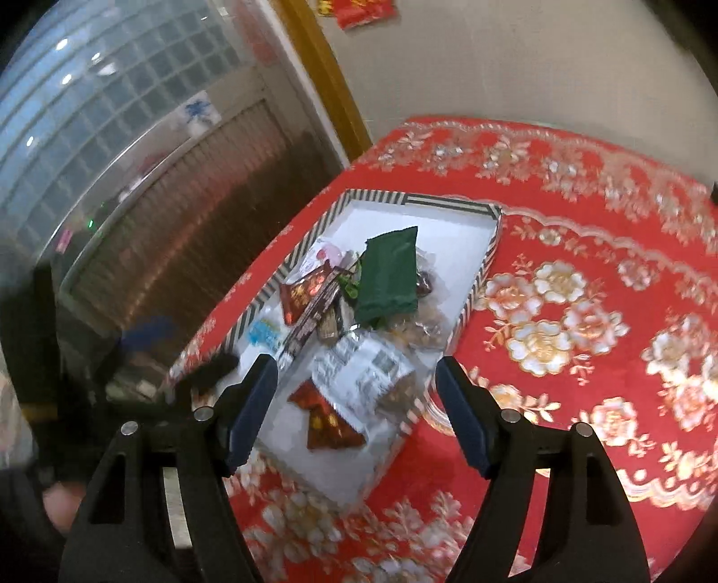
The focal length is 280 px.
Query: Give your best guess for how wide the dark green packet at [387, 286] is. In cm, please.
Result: 4.7
